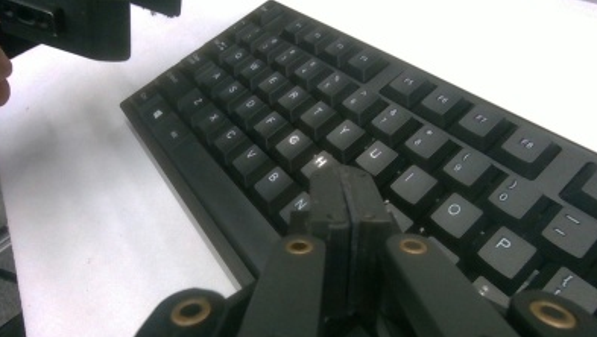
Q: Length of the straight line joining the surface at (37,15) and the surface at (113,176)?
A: ~104 millimeters
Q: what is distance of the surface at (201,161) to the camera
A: I'd say 163 millimeters.
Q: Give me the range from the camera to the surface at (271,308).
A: Approximately 52 millimeters.
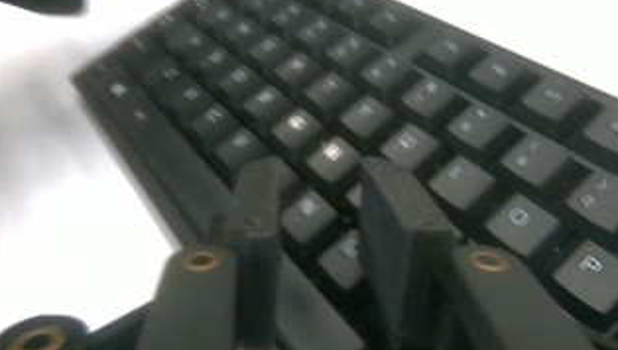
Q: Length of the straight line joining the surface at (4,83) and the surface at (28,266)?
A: ~134 millimeters
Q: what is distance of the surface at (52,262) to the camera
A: I'd say 161 millimeters.
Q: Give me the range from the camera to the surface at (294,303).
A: Approximately 116 millimeters.
